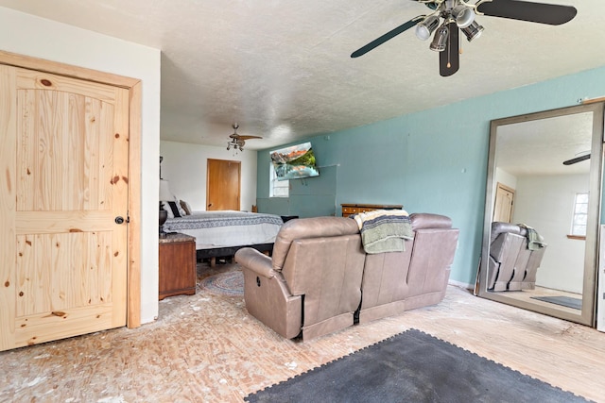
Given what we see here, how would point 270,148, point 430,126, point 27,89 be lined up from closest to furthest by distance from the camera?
point 27,89 → point 430,126 → point 270,148

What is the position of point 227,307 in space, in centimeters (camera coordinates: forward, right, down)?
(299, -77, 108)

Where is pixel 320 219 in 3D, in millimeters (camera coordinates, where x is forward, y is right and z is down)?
(2299, 145, 141)

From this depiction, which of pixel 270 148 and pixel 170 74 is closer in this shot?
pixel 170 74

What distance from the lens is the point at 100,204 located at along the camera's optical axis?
7.82ft

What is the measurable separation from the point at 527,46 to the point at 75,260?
410cm

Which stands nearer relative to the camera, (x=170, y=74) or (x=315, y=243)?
(x=315, y=243)

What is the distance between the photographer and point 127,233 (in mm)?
2494

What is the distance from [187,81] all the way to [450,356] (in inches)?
146

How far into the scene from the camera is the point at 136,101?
247cm

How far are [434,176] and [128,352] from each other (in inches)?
162

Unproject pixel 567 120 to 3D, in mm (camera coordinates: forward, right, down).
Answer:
(3033, 2744, -841)

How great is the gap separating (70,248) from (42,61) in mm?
1393

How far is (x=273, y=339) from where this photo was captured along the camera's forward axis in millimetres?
2332

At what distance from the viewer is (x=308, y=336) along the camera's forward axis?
89.0 inches

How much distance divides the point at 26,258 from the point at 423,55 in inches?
141

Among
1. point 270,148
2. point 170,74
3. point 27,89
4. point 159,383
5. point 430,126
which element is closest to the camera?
point 159,383

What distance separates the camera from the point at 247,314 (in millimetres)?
2797

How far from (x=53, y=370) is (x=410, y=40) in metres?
3.48

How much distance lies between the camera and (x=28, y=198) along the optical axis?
2.14 meters

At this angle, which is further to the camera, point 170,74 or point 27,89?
point 170,74

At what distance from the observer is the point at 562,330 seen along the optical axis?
2.67m

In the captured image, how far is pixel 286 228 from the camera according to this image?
2.11 meters
